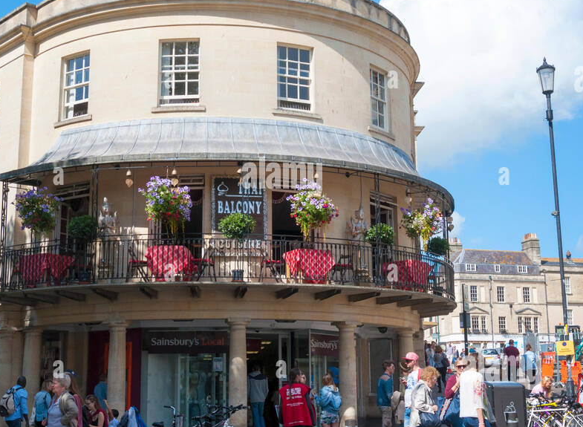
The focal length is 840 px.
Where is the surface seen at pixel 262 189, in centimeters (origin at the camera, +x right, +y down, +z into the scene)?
(-69, -56, 2002)

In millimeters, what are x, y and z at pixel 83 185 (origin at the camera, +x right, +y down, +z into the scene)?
(-5261, -715, 21301)

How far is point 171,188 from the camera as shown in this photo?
61.6 ft

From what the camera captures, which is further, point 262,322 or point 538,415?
point 262,322

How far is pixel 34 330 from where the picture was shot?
2128 cm

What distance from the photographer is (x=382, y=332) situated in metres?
24.6

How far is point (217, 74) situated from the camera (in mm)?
20975

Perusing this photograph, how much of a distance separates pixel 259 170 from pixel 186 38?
420 centimetres

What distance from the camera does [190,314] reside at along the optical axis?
19.6 m

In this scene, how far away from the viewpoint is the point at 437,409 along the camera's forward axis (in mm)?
11794

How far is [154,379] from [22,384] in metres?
3.47

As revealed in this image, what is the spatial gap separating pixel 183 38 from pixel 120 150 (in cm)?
357

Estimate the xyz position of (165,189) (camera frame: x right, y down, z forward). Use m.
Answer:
(-2.79, -0.52, 18.59)

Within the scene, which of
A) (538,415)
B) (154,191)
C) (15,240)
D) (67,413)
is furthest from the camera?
(15,240)

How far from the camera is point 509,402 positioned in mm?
13106

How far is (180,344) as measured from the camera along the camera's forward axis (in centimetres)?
2032

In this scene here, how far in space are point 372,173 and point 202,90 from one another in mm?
4690

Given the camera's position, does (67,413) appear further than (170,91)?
No

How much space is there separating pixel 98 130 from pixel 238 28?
432cm

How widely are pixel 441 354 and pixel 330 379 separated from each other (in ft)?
39.6

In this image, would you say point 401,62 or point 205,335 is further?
point 401,62

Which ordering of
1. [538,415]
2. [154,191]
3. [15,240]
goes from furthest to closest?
1. [15,240]
2. [154,191]
3. [538,415]

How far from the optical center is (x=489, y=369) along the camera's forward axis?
35136 millimetres
